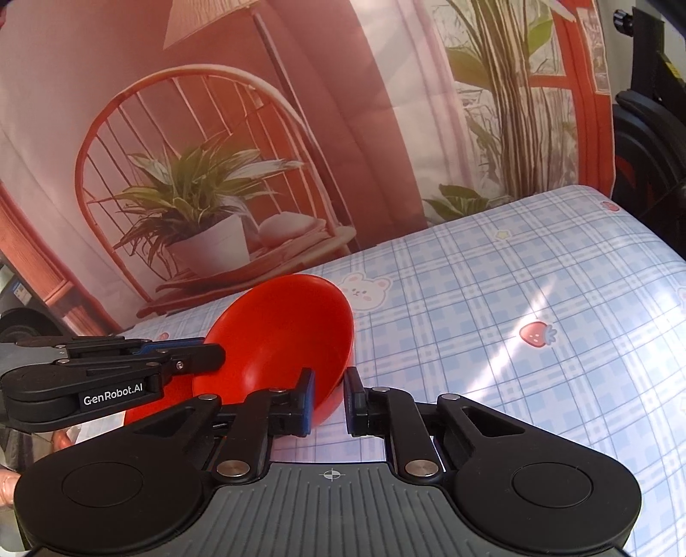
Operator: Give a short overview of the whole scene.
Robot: A black gripper reaches over a table with a blue and white checked covering, close to a glossy red bowl. A second gripper comes in from the left. Behind the table hangs a printed backdrop showing a chair with a potted plant, a lamp and curtains.
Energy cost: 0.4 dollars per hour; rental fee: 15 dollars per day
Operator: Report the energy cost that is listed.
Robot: The energy cost is 0.4 dollars per hour.
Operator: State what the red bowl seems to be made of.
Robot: It seems to be made of glossy plastic.
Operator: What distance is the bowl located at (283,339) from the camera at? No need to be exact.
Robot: 204 mm.
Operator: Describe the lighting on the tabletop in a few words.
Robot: Bright, with a streak of light.
